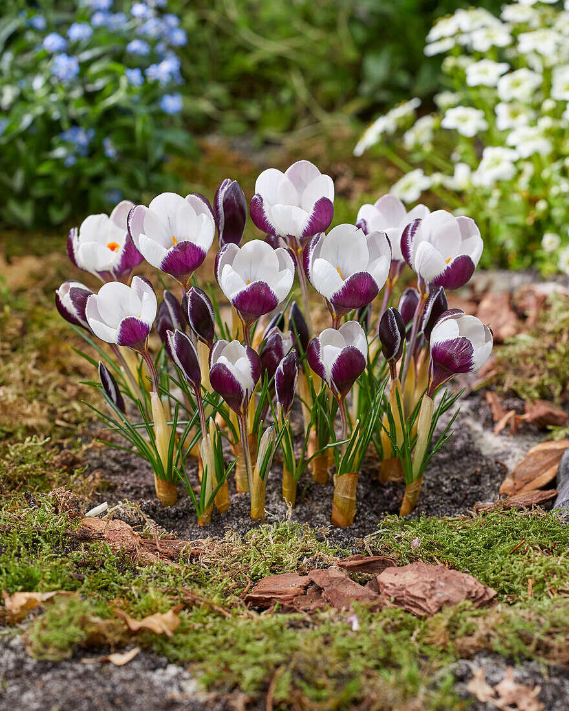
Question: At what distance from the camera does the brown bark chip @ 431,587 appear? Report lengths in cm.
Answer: 41cm.

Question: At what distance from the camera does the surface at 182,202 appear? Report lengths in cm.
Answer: 44cm.

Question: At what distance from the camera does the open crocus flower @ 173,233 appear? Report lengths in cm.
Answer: 45cm.

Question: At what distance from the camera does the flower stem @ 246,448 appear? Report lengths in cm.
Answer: 46cm.

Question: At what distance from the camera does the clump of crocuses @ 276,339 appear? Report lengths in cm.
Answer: 45cm.

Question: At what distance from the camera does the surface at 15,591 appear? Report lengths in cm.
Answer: 41cm.

